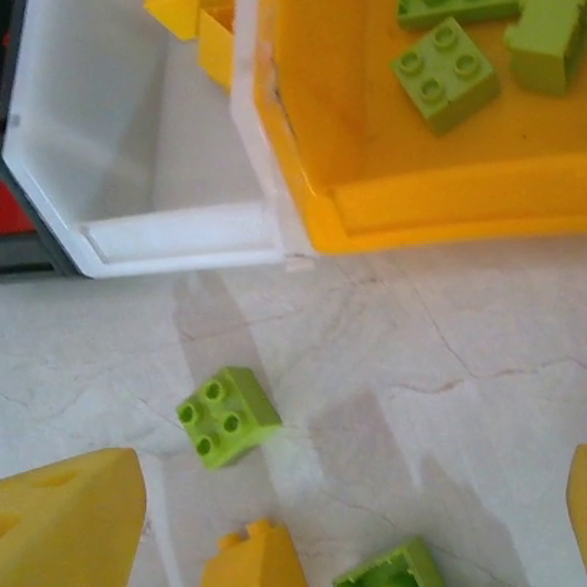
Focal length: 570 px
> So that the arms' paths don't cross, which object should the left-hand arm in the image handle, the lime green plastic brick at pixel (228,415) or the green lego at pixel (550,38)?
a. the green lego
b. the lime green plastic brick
b.
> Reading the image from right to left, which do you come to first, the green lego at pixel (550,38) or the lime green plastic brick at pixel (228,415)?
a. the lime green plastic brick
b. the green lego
b.
